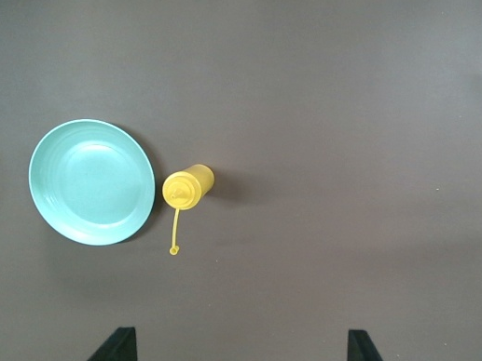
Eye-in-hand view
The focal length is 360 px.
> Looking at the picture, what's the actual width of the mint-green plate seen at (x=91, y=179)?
19.7 cm
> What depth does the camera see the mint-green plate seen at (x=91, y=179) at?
58.0 cm
